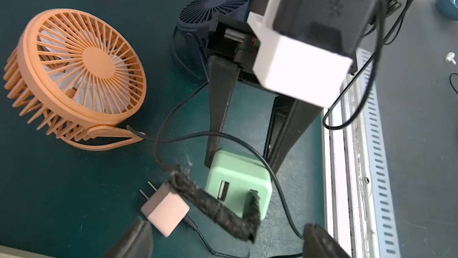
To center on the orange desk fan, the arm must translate left.
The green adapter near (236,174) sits 5.0 centimeters from the gripper's fingertips.
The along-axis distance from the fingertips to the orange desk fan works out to 15.2 centimeters.
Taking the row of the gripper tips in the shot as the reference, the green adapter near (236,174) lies above it.
